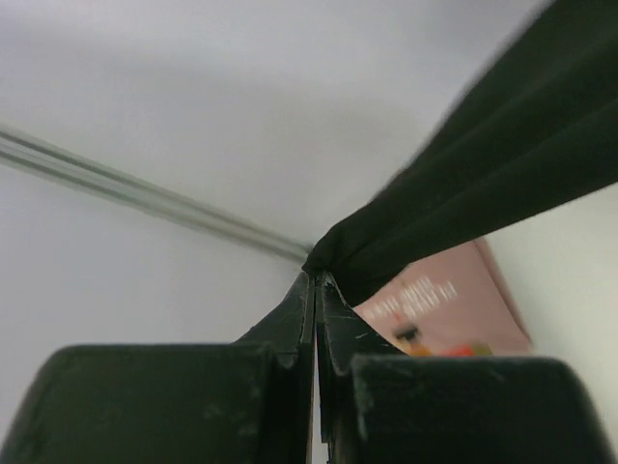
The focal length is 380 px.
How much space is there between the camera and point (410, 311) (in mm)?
526

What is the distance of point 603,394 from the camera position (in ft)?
1.24

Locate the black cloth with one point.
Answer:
(483, 193)

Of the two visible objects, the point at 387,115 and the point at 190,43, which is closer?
the point at 190,43

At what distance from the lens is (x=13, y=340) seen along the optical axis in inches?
13.15

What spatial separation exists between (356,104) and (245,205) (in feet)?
0.78

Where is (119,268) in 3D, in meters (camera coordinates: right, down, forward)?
(-0.234, 0.043, 0.450)

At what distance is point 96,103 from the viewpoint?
16.75 inches

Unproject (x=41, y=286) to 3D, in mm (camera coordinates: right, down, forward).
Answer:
(-275, 54, 375)

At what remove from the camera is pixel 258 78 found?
0.45 metres

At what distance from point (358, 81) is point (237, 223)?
299 millimetres

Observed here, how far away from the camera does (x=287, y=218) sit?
66.4cm

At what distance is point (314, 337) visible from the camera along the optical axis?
0.280 feet

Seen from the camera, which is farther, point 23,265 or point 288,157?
point 288,157

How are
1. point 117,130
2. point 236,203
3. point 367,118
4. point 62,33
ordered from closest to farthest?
point 62,33 < point 117,130 < point 367,118 < point 236,203

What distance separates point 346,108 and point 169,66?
226 millimetres

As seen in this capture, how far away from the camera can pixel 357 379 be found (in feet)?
0.11

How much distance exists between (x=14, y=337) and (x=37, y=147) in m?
0.23
